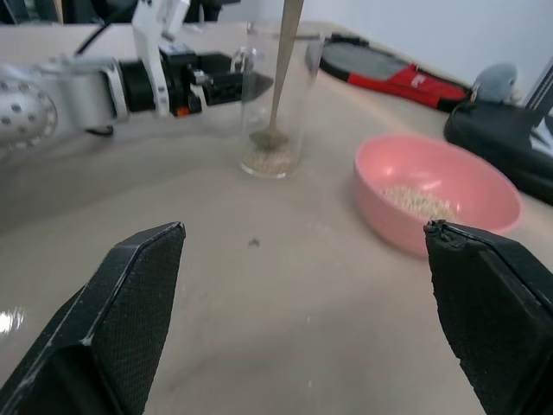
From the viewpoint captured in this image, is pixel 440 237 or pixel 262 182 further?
pixel 262 182

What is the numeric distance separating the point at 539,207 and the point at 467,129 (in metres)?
0.130

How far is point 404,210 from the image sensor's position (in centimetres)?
23.3

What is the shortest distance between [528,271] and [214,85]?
12.13 inches

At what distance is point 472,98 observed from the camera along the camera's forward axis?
533mm

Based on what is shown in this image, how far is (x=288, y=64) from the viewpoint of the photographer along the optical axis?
0.270m

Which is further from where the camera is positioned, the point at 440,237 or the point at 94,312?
the point at 440,237

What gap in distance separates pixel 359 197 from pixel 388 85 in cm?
35.2

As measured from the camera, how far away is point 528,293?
0.061 m

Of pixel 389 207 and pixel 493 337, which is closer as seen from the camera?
pixel 493 337

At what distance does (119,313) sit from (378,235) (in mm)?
253

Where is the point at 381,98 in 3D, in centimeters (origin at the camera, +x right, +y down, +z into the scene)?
(17.4, -17.2, 53.8)

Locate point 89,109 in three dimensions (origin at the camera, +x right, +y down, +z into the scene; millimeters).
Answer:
(-158, -84, 289)

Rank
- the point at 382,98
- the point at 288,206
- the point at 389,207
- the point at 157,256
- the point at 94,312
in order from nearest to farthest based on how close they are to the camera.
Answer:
1. the point at 94,312
2. the point at 157,256
3. the point at 389,207
4. the point at 288,206
5. the point at 382,98

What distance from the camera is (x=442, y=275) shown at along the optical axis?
8.7 cm

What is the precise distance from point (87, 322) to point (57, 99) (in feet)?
0.924

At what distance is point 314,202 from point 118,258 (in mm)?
249

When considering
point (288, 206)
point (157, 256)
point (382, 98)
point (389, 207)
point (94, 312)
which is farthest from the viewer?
point (382, 98)

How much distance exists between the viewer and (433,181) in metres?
0.320

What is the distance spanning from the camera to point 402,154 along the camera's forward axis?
0.323m

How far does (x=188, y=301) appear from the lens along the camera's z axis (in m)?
0.216

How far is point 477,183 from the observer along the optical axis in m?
0.296

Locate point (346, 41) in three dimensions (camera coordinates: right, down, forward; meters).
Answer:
(0.167, -0.373, 0.762)
